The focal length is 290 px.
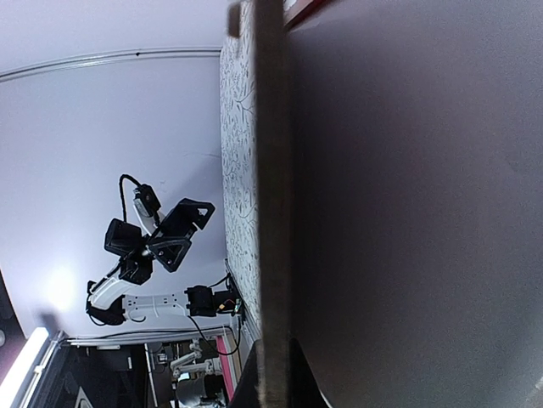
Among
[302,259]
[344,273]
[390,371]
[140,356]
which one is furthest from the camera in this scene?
[140,356]

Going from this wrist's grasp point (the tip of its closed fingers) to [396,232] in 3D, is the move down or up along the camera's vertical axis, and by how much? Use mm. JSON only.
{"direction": "up", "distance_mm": 33}

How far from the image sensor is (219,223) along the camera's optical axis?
3.293 feet

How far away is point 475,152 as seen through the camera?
0.111 m

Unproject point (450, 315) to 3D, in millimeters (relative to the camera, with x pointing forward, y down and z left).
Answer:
(129, 61, -96)

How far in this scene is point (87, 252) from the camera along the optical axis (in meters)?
0.868

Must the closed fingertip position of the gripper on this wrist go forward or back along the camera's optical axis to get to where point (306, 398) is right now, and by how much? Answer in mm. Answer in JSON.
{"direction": "back", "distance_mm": 34}

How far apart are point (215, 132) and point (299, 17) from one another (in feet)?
2.309

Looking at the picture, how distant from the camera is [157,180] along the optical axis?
909 mm

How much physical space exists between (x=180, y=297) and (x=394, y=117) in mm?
781

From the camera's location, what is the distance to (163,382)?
111.4cm

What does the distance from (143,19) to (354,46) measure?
2.095ft

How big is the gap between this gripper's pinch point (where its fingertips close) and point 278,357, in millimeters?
28

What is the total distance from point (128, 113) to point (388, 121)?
89.8cm

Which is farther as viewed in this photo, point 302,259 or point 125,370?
point 125,370

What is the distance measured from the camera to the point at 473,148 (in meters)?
0.112

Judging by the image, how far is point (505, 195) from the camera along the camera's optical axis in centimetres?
9.7

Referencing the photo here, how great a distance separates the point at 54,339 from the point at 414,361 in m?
1.225

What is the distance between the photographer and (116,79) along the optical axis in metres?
0.804

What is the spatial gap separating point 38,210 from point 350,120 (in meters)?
1.052

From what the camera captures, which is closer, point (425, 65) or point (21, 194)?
point (425, 65)

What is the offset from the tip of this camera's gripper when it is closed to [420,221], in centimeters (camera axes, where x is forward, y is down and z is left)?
(5.8, -4.2, -8.3)

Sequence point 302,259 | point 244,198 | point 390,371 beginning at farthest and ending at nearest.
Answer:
1. point 244,198
2. point 302,259
3. point 390,371

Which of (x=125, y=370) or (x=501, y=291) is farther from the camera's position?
(x=125, y=370)

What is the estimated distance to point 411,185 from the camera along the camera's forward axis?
15.7cm

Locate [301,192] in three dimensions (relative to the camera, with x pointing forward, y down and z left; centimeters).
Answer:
(31.7, -1.1, -3.1)

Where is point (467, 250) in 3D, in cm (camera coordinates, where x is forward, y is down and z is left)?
(11.9, 2.3, -9.6)
